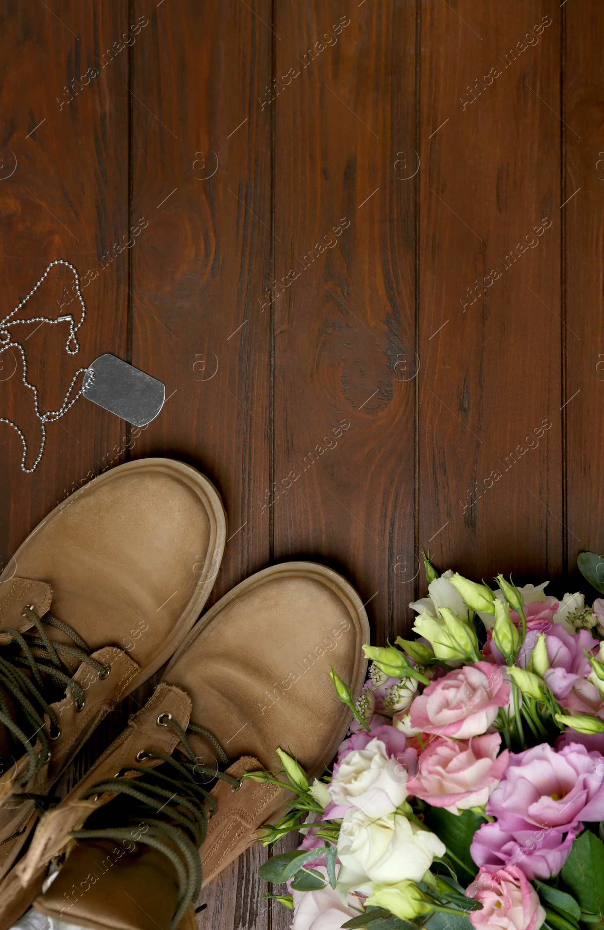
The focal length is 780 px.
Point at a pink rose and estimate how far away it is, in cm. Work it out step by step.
Pixel: (459, 772)
Edge pixels: (409, 793), (507, 752)
Span in the image = sqrt((507 - 409)^2 + (793 - 752)^2) = 106 px
True span ≈ 6.1 cm
Depth = focal length * true span / span in the image = 780 * 6.1 / 106 = 44.9 cm
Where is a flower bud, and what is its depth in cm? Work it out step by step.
Pixel: (400, 899)
Edge pixels: (371, 895), (430, 905)
Span in the image = sqrt((430 - 371)^2 + (905 - 895)^2) = 60 px
True span ≈ 3.4 cm
Depth = focal length * true span / span in the image = 780 * 3.4 / 60 = 44.2 cm
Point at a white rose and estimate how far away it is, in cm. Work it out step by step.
Pixel: (382, 852)
Edge pixels: (339, 858), (443, 844)
Span in the image = sqrt((443 - 339)^2 + (858 - 844)^2) = 105 px
True span ≈ 6.1 cm
Depth = focal length * true span / span in the image = 780 * 6.1 / 105 = 45.3 cm
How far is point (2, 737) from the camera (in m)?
0.673
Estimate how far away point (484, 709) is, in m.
0.448
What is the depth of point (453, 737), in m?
0.455
